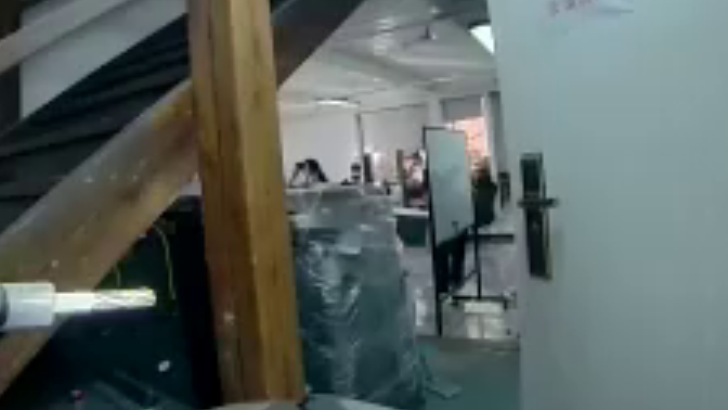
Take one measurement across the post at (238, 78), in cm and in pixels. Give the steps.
Actual size ≈ 20.3 cm
Edges: (192, 83), (276, 75)
Size in pixels = sqrt((276 - 192)^2 + (83 - 75)^2) = 84 px
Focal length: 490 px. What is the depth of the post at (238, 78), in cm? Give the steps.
Depth = focal length * actual size / size in pixels = 490 * 20.3 / 84 = 118.4 cm
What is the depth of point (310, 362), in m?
1.661
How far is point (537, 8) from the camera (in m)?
1.151
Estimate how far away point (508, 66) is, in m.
1.274
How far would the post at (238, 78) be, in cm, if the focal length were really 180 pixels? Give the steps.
Depth = focal length * actual size / size in pixels = 180 * 20.3 / 84 = 43.5 cm
